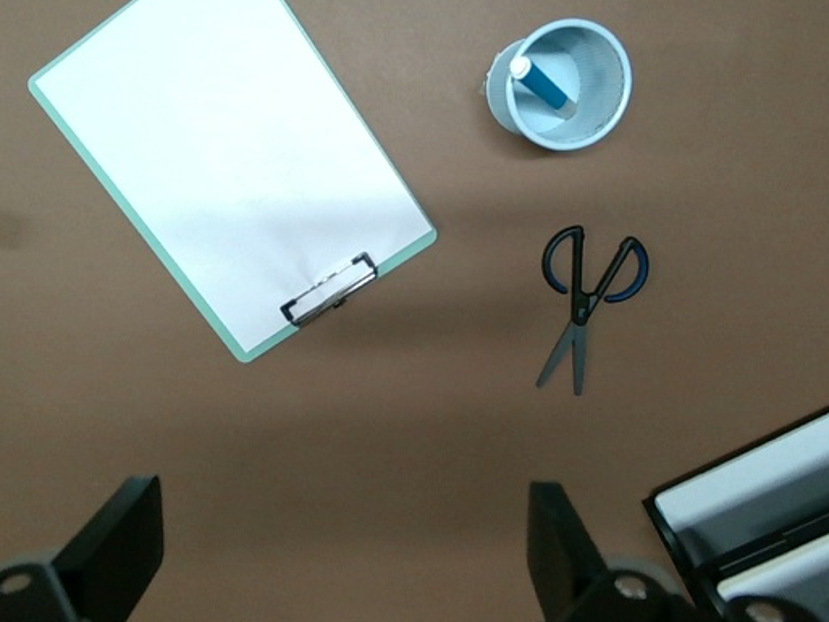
The blue marker seen at 547,83 sideways from the fingers: how far?
1) 13.6 cm to the right 2) 13.6 cm to the left
-> 1
How far should the fingers shift up or down, in the wrist frame, to be in line with the blue marker seen at 547,83?
1) 16.7 cm down 2) 16.7 cm up
-> 2
Ignoring left-right and up-down, how far ahead of the fingers along the tool axis is the blue marker seen at 547,83?
1) 66.2 cm 2) 34.8 cm 3) 18.3 cm
-> 2
